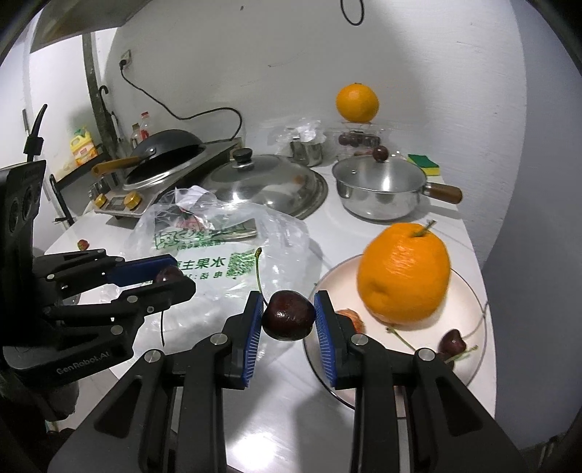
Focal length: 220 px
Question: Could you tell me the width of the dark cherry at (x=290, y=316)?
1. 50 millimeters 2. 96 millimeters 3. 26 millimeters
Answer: 3

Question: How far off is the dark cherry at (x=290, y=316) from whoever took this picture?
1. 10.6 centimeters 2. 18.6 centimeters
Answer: 1

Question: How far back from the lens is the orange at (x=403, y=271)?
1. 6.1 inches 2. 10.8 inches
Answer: 1

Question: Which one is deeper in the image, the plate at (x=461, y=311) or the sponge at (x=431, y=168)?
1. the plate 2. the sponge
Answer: 2

